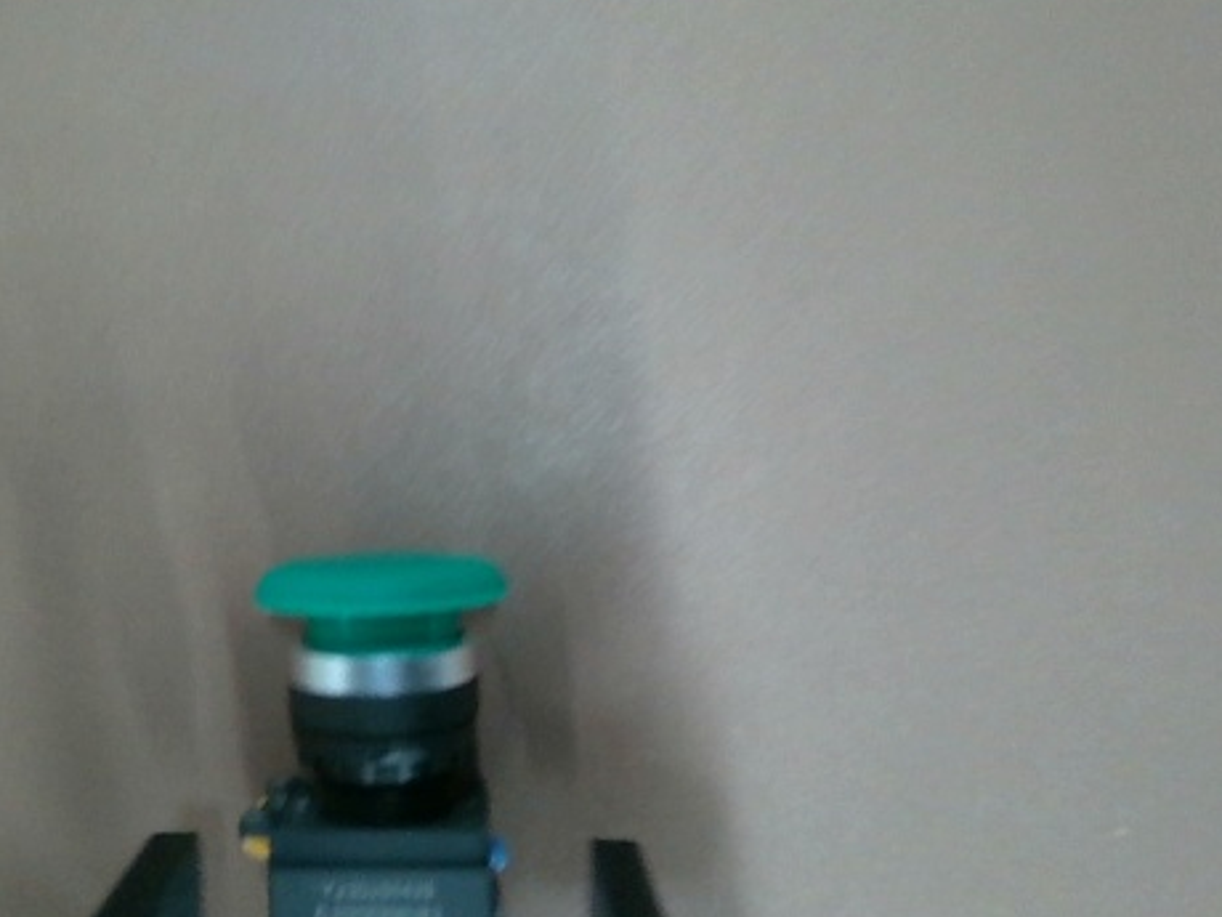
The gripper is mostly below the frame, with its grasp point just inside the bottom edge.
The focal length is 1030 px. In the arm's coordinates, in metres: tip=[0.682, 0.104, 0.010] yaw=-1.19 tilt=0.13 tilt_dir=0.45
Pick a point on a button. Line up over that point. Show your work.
Button: pixel (378, 875)
Where the gripper would land: (400, 891)
Error right in the picture ~ -0.001 m
Error up in the picture ~ 0.007 m
Picture right, in the arm's axes = (cos(yaw), sin(yaw)) = (cos(-1.19), sin(-1.19)) = (0.372, -0.928)
Picture up, in the arm's axes = (-sin(yaw), cos(yaw)) = (0.928, 0.372)
Move = error right * picture right + error up * picture up = -0.001 * (0.372, -0.928) + 0.007 * (0.928, 0.372) = (0.006, 0.004) m
Goal = tip + move = (0.682, 0.104) + (0.006, 0.004) = (0.688, 0.108) m
Distance to move = sqrt(0.006**2 + 0.004**2) = 0.007 m
Already lined up (within 0.02 m)? 0.007 < 0.02, so yes
